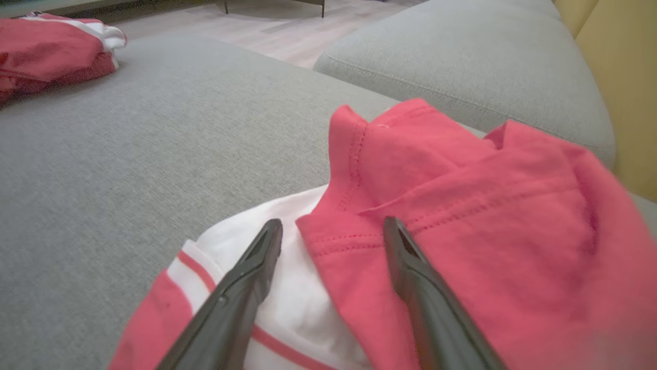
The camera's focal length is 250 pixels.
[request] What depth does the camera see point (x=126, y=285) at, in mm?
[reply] I'd say 123 mm.
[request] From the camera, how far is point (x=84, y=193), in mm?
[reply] Depth: 159 mm.
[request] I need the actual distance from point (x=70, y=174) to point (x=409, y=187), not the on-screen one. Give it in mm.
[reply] Roughly 225 mm.
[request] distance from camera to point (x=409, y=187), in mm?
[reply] The depth is 104 mm.
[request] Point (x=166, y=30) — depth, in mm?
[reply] It's about 1514 mm away.
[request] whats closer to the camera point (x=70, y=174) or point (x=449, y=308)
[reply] Point (x=449, y=308) is nearer.
